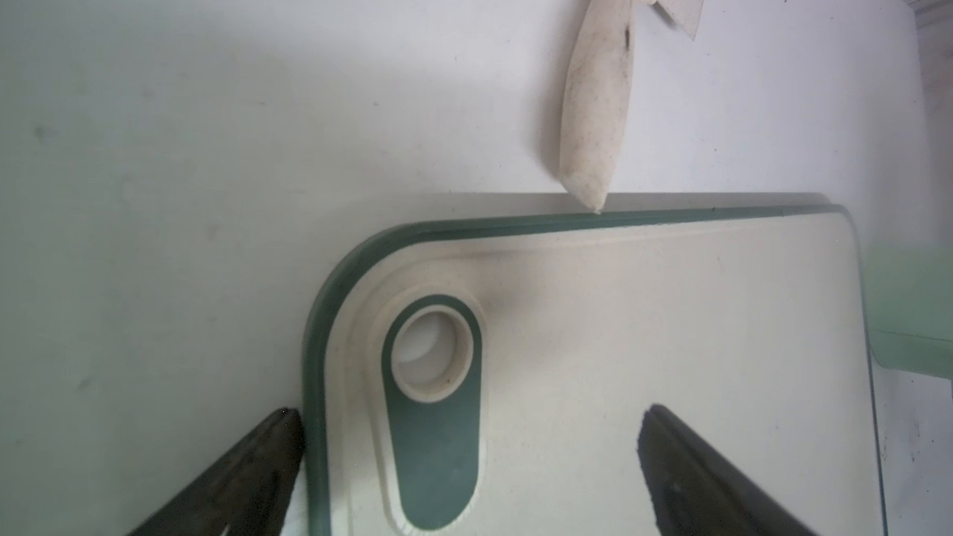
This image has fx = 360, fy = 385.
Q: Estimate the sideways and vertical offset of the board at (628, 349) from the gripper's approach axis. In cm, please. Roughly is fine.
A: It's 6 centimetres to the right and 2 centimetres down in the gripper's frame.
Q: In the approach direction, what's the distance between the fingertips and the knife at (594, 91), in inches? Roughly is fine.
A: Close to 3 inches.
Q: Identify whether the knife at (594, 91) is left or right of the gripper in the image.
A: My answer: right.
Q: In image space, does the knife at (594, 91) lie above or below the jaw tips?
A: In the picture, the knife at (594, 91) is above the jaw tips.
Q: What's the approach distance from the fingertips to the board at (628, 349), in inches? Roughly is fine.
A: Roughly 2 inches.
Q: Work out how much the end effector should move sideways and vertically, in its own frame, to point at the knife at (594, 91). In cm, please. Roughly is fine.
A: To center the knife at (594, 91) on the tool axis, the gripper moves 5 centimetres to the right and 7 centimetres up.
